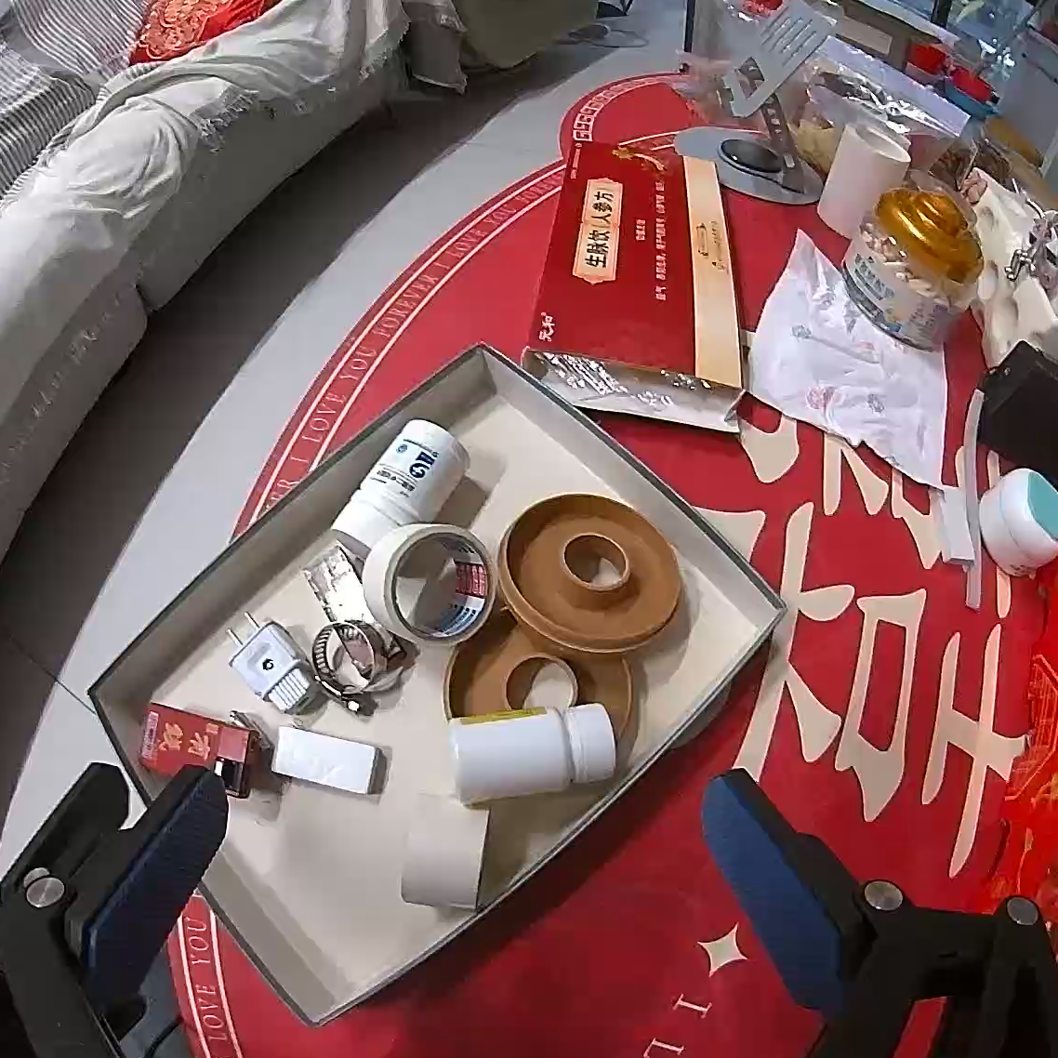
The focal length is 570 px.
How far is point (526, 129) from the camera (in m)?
1.082
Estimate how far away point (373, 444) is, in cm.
28.8
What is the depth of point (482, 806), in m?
0.219
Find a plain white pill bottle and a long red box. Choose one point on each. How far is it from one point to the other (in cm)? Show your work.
Plain white pill bottle: at (531, 752), depth ~ 20.8 cm
Long red box: at (633, 259), depth ~ 31.0 cm
Gap across the image ~ 29.1 cm
Depth gap = 31.0 - 20.8 = 10.2 cm
Total distance = sqrt(gap across the image**2 + depth gap**2) = sqrt(29.1**2 + 10.2**2) = 30.8 cm
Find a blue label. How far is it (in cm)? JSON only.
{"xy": [405, 478], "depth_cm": 25.9}
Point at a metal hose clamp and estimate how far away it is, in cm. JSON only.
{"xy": [354, 654], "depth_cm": 26.8}
